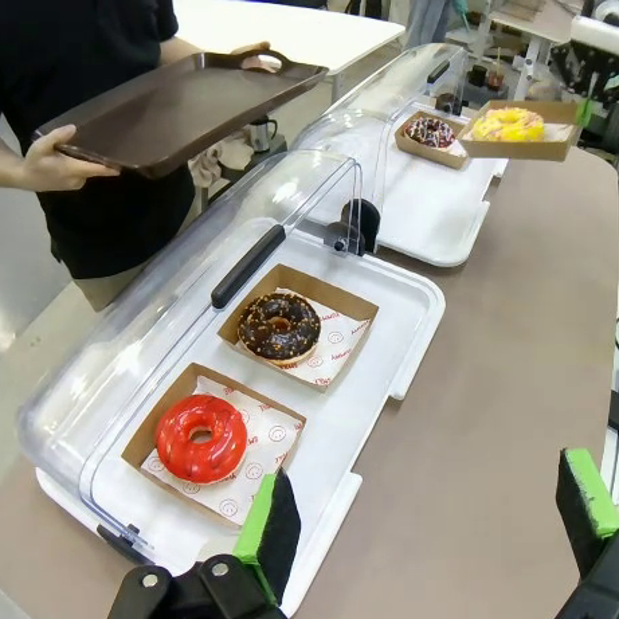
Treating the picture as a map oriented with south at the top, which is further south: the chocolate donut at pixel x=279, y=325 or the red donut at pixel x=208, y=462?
The chocolate donut
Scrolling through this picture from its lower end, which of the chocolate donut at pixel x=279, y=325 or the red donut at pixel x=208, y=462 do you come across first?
The red donut
